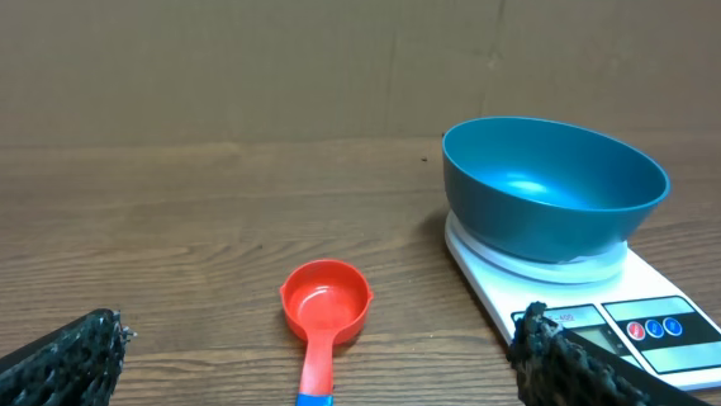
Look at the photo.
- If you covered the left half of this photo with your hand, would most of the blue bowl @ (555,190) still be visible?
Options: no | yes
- yes
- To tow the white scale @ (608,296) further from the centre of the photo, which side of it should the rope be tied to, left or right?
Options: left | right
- right
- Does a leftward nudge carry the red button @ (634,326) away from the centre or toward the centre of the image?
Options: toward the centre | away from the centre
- toward the centre
